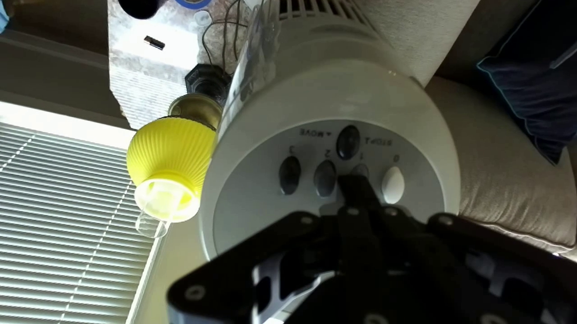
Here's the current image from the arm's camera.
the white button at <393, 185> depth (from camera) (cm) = 16
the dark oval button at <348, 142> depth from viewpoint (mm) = 156
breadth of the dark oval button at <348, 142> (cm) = 1
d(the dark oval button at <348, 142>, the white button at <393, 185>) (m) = 0.03
